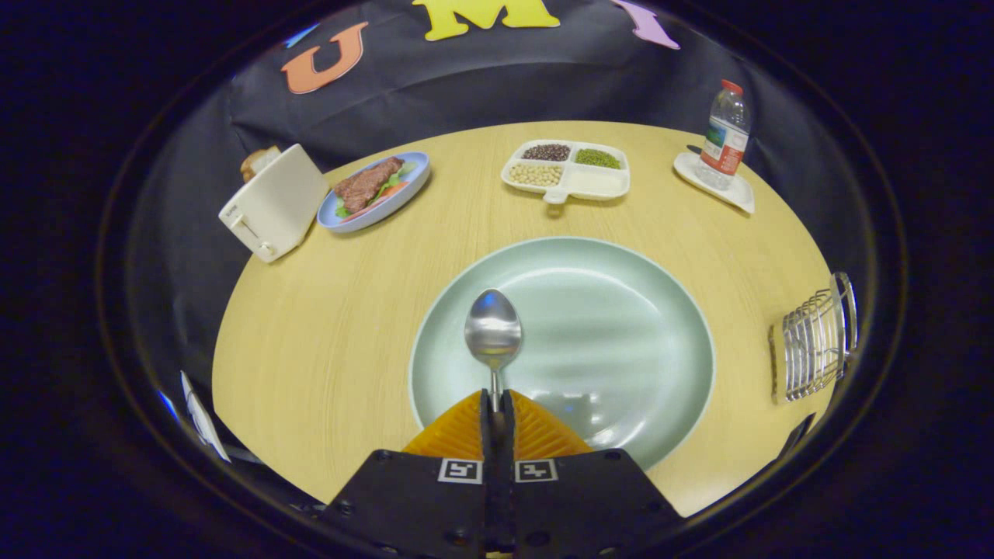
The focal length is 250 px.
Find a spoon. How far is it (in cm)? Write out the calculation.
Pixel: (491, 331)
Endpoints: (474, 357), (521, 338)
Size in the image = √((521 - 474)² + (357 - 338)²) = 51 px
Physical size ≈ 3.5 cm
Distance from the camera = focal length × physical size / size in the image = 250 × 3.5 / 51 = 17.2 cm
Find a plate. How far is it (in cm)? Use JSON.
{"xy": [612, 363], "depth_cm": 15.2}
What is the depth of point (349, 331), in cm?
20.1
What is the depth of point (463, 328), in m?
0.176
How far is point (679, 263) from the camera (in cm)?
19.5
